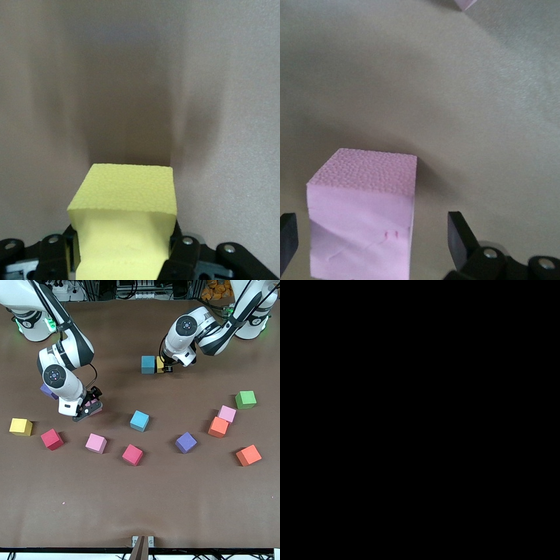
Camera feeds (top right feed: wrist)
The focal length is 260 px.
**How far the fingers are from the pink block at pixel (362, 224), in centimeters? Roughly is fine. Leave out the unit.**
3

